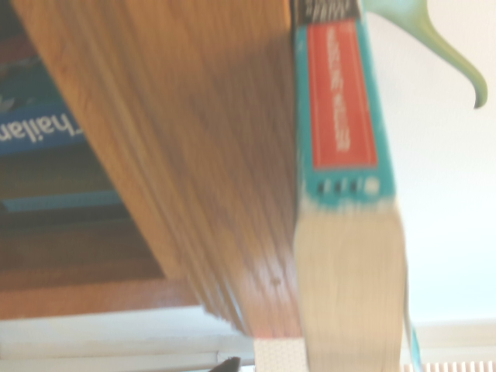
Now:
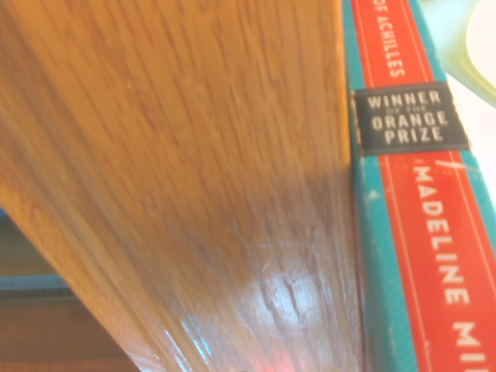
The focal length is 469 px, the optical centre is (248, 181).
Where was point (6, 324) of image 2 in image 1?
[41, 245]
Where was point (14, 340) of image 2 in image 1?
[49, 256]
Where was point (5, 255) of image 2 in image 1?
[43, 183]
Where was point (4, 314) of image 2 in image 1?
[39, 238]
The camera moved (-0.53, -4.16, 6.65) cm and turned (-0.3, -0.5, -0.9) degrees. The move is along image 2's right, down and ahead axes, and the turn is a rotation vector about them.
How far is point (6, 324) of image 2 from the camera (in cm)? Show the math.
Match in image 1: (41, 245)
Lens distortion: small
With the camera's turn undone = (41, 245) rotated by (0.3, 0.5, 0.9) degrees = (45, 239)
Shift in y = 239 - 324 = -85 px
Pixels from centre = 239 - 181 = 58 px
Depth = (focal length · move down - pixels from centre · move ahead) / shift = (469 · (-4.16) - 58 · 6.65) / (-85) = (-1951.04 - 385.7) / (-85) = -2336.74 / (-85) = 27.5 cm
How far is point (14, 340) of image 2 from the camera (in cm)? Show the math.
Match in image 1: (49, 256)
Lens distortion: small
With the camera's turn undone = (49, 256) rotated by (0.3, 0.5, 0.9) degrees = (53, 250)
Shift in y = 250 - 340 = -90 px
Pixels from centre = 250 - 181 = 69 px
Depth = (focal length · move down - pixels from centre · move ahead) / shift = (469 · (-4.16) - 69 · 6.65) / (-90) = (-1951.04 - 458.85) / (-90) = -2409.89 / (-90) = 26.8 cm
